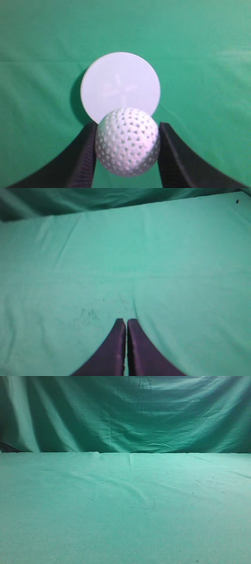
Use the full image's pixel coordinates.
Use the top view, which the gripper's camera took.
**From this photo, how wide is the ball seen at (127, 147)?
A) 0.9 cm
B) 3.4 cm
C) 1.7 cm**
B

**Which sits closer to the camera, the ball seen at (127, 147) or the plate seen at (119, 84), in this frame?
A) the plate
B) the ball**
B

